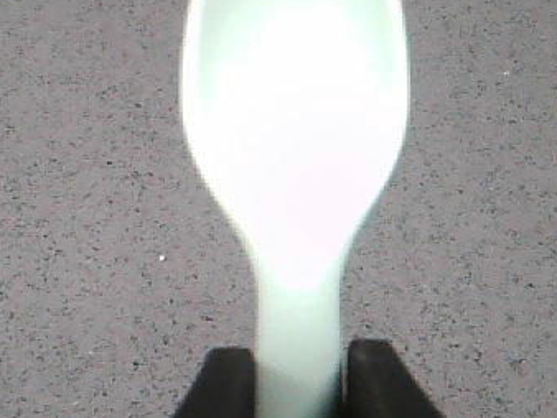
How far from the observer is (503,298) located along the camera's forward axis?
1.437ft

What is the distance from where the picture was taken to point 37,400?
38.6 centimetres

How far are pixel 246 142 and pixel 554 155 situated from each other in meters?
0.41

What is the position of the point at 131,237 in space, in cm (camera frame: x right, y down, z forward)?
(-7.9, 1.5, 43.6)

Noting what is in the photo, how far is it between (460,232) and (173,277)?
0.16 meters

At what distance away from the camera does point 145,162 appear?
46.3cm

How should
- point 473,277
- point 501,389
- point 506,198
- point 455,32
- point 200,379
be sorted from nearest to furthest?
1. point 200,379
2. point 501,389
3. point 473,277
4. point 506,198
5. point 455,32

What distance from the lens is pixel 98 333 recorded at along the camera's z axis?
406 millimetres

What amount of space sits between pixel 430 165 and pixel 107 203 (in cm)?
18.9

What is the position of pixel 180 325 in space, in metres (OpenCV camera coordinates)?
(-0.049, 0.059, 0.412)

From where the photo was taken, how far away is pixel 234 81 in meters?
0.12

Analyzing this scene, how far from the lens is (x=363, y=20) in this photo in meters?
0.12

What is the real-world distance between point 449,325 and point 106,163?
20.9 cm

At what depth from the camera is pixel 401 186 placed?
0.47 meters

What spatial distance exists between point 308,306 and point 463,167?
38.8cm

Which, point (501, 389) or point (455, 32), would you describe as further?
point (455, 32)

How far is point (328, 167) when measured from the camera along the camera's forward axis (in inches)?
4.73

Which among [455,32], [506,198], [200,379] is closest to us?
[200,379]

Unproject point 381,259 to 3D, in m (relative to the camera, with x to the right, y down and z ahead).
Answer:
(0.057, 0.028, 0.445)

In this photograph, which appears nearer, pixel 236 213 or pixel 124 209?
pixel 236 213

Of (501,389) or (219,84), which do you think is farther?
(501,389)

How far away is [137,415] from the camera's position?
38.6 centimetres

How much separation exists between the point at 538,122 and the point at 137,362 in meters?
0.29
